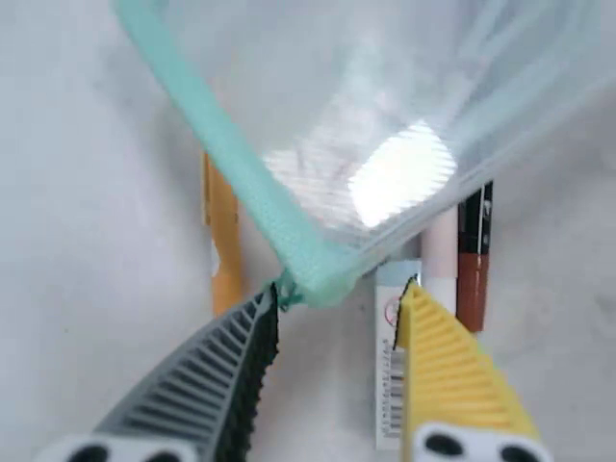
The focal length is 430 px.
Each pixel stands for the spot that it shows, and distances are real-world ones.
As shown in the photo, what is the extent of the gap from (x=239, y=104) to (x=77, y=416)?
131mm

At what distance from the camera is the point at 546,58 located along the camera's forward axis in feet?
0.506

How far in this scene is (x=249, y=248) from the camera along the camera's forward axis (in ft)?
0.532

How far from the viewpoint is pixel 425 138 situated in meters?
0.155

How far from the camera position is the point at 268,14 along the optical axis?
0.168 meters

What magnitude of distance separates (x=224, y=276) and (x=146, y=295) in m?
0.031

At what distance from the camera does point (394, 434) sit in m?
0.143

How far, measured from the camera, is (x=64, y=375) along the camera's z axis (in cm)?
16.4

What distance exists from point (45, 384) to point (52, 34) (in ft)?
0.454

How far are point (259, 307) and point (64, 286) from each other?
9.3 cm

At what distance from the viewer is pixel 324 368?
154 millimetres

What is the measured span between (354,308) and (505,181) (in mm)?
69

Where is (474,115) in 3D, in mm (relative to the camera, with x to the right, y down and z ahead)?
(59, -40, 154)

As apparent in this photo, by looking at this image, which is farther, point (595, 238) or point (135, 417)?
point (595, 238)

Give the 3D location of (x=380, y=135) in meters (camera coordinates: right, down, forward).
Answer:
(0.026, -0.034, 0.157)

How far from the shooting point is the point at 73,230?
0.169 meters

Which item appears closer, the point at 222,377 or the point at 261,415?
the point at 222,377

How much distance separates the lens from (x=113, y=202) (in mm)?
168

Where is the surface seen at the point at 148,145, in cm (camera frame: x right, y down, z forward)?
(-6.2, -3.3, 16.8)

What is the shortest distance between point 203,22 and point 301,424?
156mm

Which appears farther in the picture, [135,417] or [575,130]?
[575,130]
